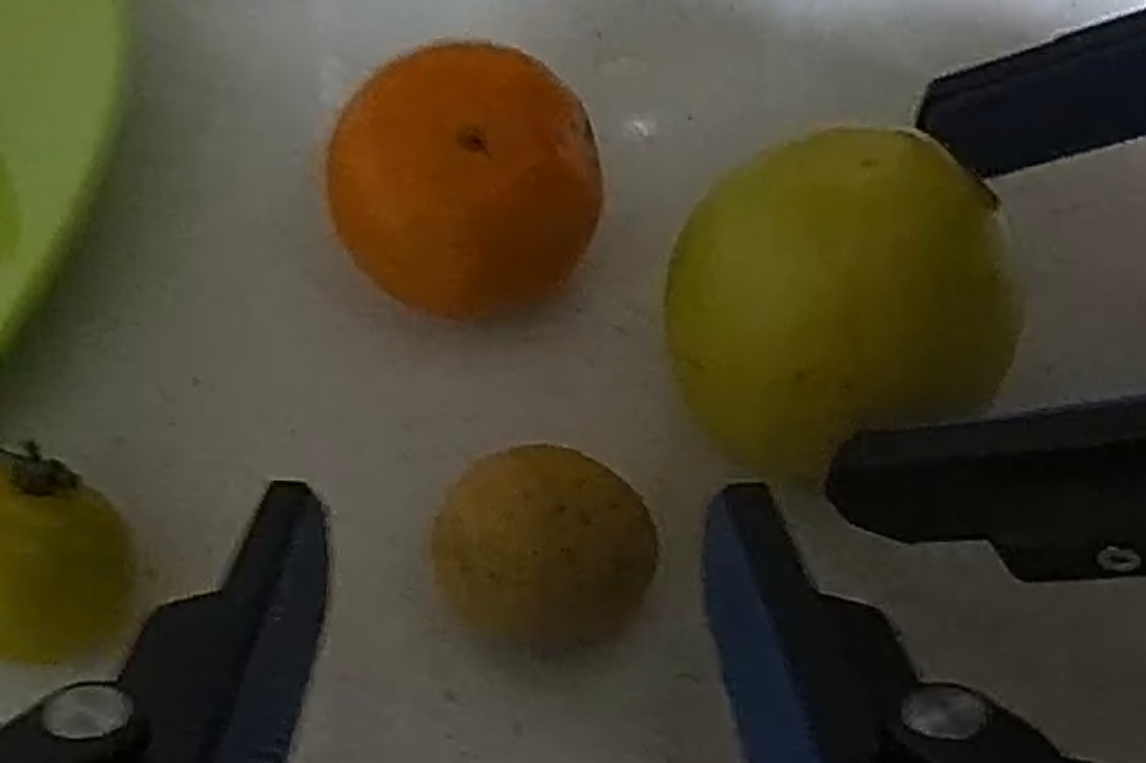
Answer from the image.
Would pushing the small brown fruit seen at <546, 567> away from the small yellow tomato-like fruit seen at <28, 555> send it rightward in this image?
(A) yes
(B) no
A

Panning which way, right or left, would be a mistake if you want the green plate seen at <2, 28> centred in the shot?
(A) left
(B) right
B

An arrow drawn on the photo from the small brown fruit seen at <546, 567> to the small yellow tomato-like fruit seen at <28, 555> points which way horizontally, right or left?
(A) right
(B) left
B

